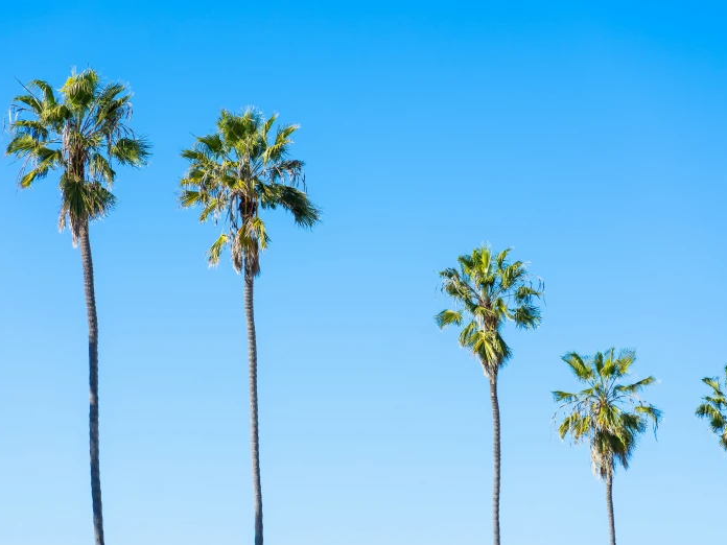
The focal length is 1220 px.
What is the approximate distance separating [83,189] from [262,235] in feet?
20.9

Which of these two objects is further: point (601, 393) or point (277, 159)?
point (601, 393)

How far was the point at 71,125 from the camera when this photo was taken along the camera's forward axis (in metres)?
40.0

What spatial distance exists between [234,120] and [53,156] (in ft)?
21.9

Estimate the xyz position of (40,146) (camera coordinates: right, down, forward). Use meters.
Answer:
(-10.54, -4.10, 39.85)

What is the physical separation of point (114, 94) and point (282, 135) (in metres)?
6.14

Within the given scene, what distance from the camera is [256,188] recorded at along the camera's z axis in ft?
140

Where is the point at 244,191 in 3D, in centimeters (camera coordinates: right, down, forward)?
(-414, -283, 4269)

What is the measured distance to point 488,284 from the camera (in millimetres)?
50998

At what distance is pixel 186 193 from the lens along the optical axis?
43.9 meters

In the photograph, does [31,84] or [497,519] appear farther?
[497,519]

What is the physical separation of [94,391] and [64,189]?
6.64 meters

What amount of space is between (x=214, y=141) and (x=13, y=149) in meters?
7.09

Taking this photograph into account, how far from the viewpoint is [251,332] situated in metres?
42.6

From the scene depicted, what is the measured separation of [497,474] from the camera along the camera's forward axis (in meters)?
49.5

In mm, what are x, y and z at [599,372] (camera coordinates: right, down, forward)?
(10905, 4618, 56589)

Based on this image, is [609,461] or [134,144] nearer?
[134,144]

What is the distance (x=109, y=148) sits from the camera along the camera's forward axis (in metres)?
40.6

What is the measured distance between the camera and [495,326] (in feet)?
166

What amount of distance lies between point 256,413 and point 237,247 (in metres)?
5.79

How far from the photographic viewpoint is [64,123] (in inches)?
1574
